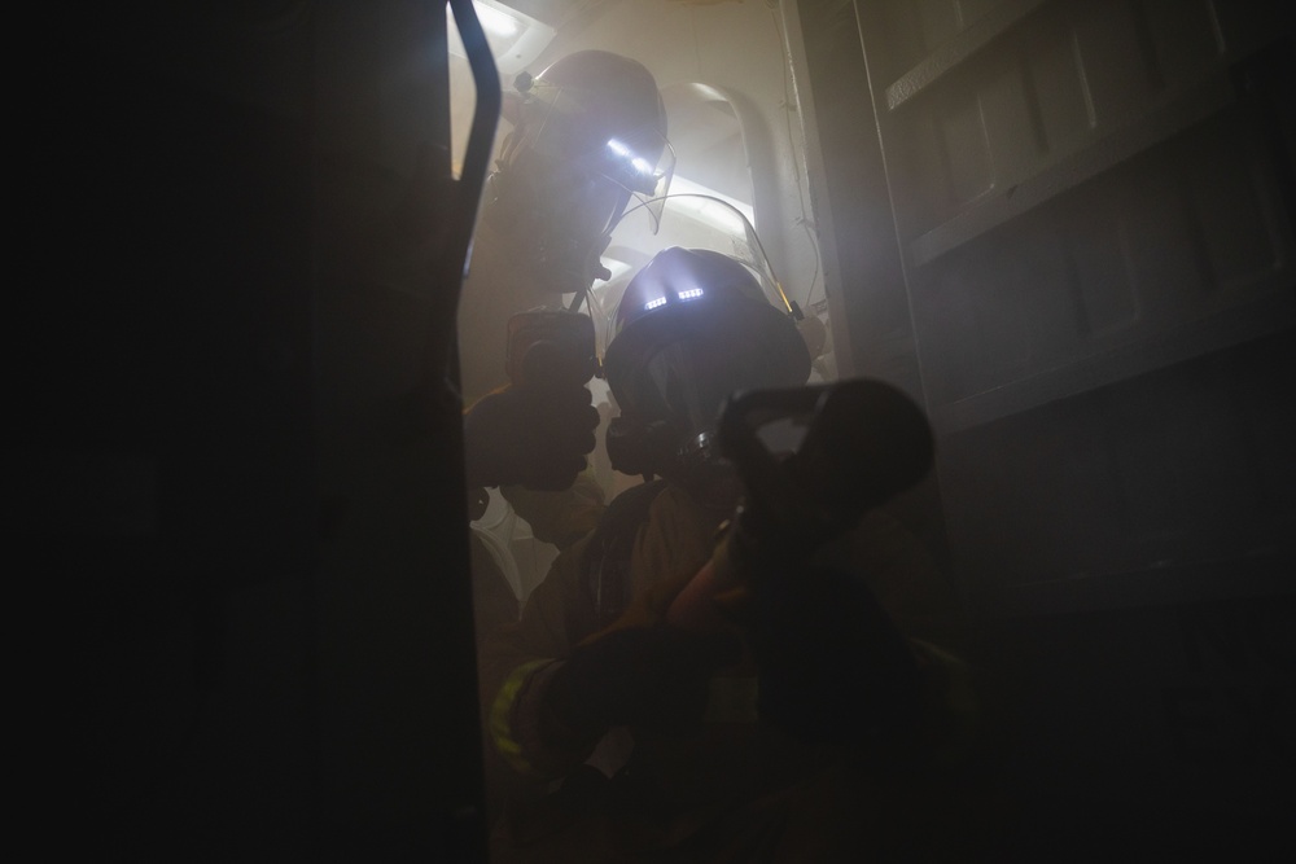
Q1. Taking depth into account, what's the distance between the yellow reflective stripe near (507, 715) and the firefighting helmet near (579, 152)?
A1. Roughly 0.84m.

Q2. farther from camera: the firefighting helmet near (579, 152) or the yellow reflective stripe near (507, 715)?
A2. The firefighting helmet is farther.

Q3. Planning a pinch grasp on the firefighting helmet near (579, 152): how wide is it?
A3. Roughly 0.27m.

